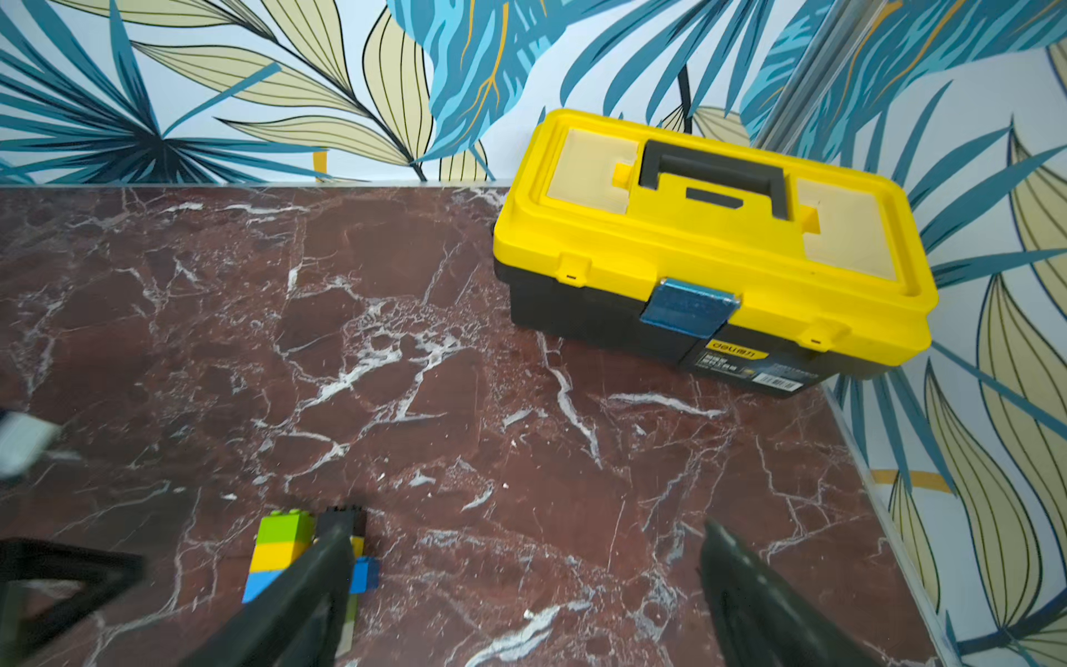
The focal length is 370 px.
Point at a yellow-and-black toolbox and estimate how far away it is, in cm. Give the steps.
Pixel: (711, 254)
Opposite edges: (499, 214), (934, 308)
Apparent size = √((934 − 499)² + (308 − 214)²) = 445 px
True size ≈ 34.5 cm
Distance = focal length × true size / apparent size = 370 × 34.5 / 445 = 28.7 cm
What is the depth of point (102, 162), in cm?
54.9
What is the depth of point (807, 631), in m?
0.06
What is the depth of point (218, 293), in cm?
48.0
